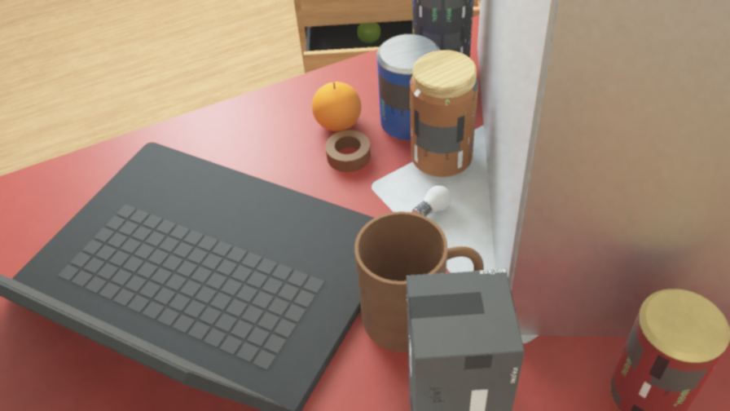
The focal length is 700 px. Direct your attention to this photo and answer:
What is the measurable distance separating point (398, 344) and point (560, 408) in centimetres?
15.5

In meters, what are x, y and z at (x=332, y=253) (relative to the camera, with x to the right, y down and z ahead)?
(-0.034, 0.050, 0.746)

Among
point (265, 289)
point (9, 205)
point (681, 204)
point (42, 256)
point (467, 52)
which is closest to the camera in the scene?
point (681, 204)

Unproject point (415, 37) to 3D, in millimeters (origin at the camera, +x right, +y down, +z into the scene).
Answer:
(60, -198, 830)

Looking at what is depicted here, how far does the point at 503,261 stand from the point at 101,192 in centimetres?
47.5

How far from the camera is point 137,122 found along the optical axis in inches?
79.15

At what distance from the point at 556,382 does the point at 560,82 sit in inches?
12.27

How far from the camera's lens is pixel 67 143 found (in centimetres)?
196.7

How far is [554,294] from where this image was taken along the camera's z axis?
0.63 meters

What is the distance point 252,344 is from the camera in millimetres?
677

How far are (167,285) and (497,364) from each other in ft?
1.29

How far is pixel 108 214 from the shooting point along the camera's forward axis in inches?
31.59

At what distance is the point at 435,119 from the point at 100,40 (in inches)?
73.26

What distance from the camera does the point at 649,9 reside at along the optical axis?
411mm

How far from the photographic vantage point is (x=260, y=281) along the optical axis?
0.73m

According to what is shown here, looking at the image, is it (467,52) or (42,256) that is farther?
(467,52)

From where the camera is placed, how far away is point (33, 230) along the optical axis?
810 mm

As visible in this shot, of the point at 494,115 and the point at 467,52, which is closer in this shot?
the point at 494,115

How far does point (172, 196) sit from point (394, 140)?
0.28 meters

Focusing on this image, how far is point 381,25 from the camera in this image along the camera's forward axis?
1.88m

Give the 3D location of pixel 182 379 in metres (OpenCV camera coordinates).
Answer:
(-0.112, 0.106, 0.431)

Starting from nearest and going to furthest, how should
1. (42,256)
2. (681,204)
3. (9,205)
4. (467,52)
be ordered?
(681,204) < (42,256) < (9,205) < (467,52)
